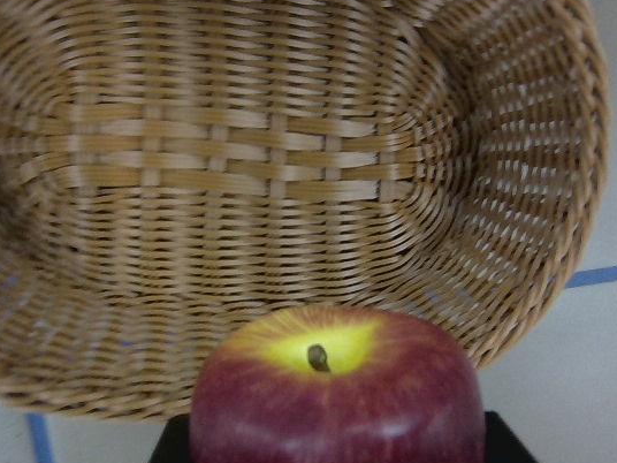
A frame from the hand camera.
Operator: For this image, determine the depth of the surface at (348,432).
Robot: 11.7 centimetres
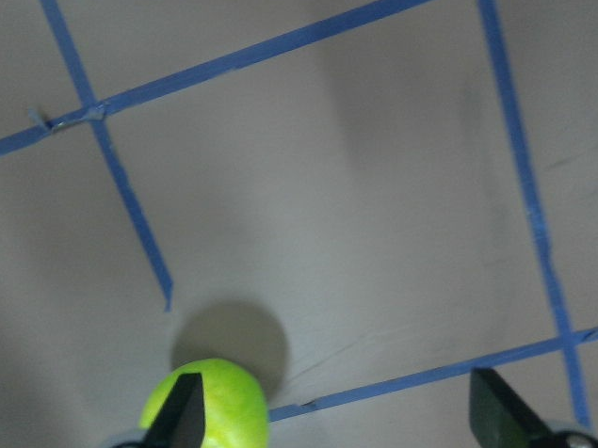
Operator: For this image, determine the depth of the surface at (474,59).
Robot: 25.0 centimetres
